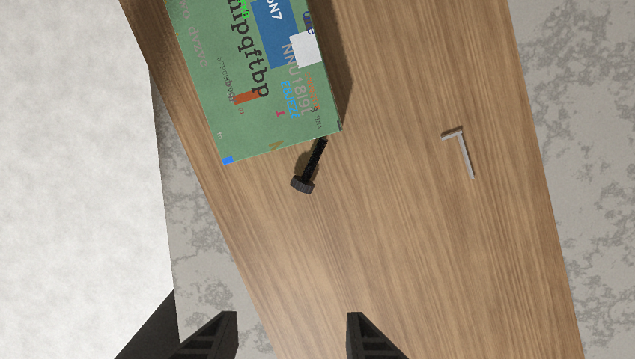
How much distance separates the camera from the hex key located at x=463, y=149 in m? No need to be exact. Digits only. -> 0.34
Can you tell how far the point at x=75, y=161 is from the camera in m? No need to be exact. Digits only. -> 1.16
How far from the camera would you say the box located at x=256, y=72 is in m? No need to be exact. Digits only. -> 0.31
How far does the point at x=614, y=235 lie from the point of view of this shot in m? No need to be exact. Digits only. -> 0.36
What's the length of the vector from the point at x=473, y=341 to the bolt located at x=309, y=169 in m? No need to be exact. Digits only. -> 0.27
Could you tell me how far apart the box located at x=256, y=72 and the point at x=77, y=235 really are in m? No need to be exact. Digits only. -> 1.25
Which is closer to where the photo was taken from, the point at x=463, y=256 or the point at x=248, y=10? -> point at x=248, y=10
